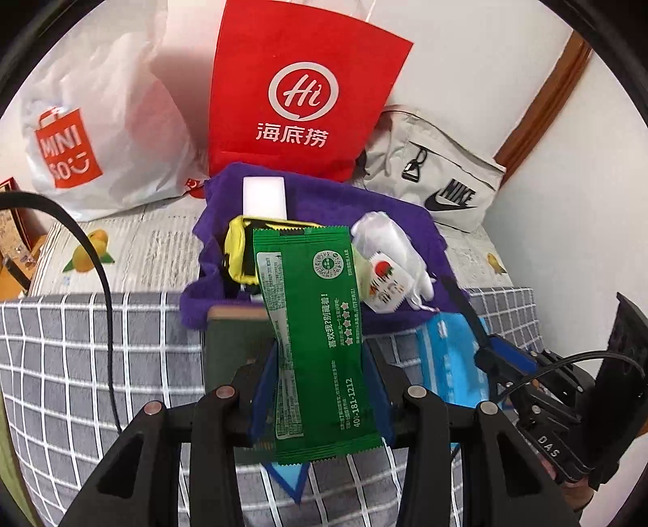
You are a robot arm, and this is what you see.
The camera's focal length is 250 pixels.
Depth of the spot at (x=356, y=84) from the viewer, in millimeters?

235

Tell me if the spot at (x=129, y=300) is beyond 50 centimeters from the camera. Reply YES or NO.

NO

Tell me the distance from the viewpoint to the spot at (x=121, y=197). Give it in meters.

0.217

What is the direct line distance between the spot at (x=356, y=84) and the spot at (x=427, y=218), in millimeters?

245

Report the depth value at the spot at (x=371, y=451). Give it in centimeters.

20.8

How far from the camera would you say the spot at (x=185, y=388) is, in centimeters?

18.7

